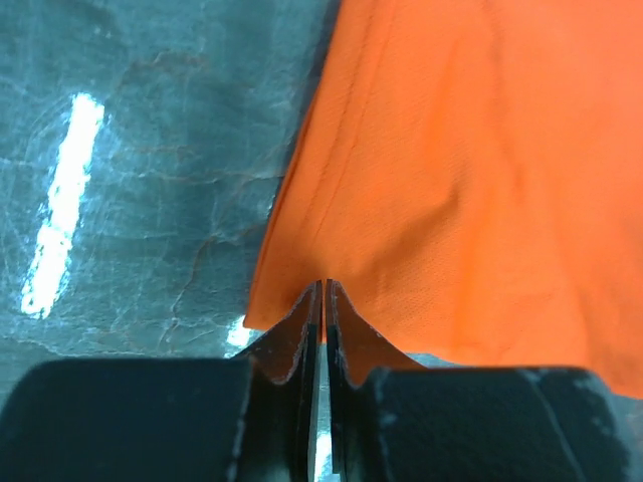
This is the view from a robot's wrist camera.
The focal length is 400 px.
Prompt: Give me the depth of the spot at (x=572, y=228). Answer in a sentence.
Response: From the look of it, the spot at (x=572, y=228) is 19.9 centimeters from the camera.

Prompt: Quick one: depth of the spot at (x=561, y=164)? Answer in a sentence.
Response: The camera sees the spot at (x=561, y=164) at a depth of 18.3 centimeters.

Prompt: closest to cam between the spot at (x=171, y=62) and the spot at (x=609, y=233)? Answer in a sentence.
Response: Between the spot at (x=171, y=62) and the spot at (x=609, y=233), the one closer to the camera is the spot at (x=171, y=62).

